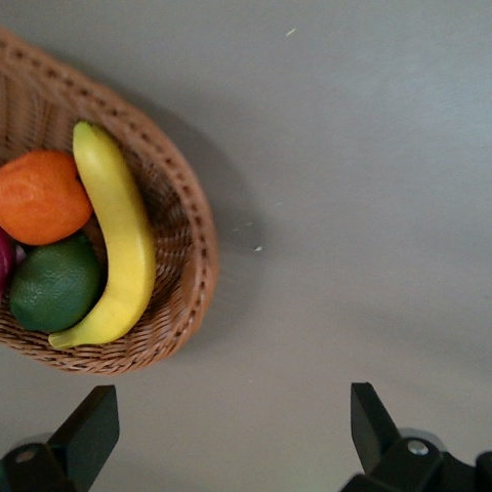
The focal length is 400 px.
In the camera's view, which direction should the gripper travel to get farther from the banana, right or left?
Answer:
Right
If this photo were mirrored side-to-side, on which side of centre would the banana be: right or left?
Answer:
Right
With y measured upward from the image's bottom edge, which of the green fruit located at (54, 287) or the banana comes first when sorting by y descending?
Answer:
The banana
